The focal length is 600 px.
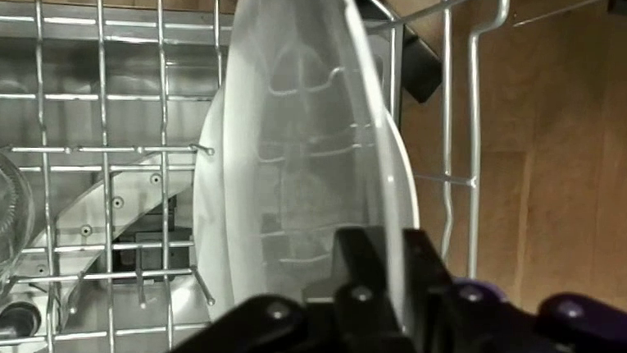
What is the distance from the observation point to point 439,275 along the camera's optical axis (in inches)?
5.57

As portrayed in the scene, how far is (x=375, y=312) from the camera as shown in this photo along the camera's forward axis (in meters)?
0.121

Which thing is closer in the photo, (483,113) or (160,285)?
(160,285)

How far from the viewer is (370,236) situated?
0.161 m

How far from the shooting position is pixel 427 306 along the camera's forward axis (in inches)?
5.47

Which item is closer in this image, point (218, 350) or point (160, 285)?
point (218, 350)

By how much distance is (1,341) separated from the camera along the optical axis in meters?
0.395

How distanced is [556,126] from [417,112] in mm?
303

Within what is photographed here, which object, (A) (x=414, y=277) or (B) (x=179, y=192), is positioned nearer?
(A) (x=414, y=277)

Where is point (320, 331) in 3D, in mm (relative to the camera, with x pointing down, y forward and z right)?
(32, 123, 1)

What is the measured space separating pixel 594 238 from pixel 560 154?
0.200 m

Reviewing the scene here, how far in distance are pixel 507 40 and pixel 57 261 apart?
3.276 feet

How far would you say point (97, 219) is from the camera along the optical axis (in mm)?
451

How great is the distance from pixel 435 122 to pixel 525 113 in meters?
0.193

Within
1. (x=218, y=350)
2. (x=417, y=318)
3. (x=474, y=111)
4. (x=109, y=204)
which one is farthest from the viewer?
(x=109, y=204)

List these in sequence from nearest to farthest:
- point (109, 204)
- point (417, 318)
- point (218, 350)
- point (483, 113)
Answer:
point (218, 350), point (417, 318), point (109, 204), point (483, 113)

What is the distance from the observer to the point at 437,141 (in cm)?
117.5

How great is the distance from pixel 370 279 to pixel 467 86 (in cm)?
110.4

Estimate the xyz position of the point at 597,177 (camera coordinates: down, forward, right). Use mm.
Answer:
(4, 1277, 581)

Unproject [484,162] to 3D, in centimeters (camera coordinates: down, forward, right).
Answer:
(-2.5, 120.8, 33.5)

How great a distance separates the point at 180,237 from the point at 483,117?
864mm

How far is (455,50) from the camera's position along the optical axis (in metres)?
1.174

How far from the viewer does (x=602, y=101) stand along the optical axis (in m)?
1.265
